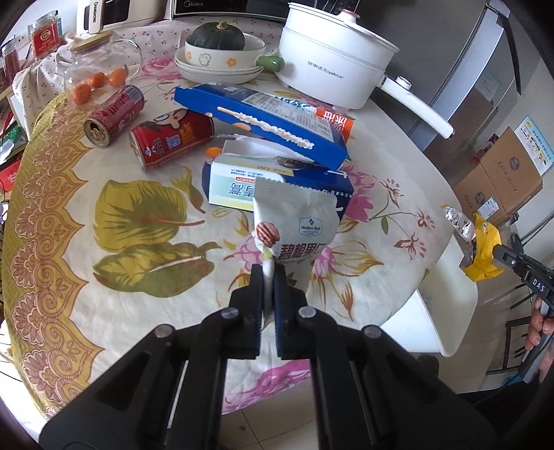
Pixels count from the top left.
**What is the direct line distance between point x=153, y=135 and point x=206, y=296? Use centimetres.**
15.5cm

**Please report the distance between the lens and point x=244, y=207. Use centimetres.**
19.2cm

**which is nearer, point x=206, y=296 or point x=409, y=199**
point x=206, y=296

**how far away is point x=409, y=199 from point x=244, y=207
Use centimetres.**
25.6cm

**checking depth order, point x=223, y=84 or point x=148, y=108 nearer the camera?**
point x=223, y=84

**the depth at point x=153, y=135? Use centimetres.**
17.3cm

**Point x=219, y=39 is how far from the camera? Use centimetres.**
25.0cm

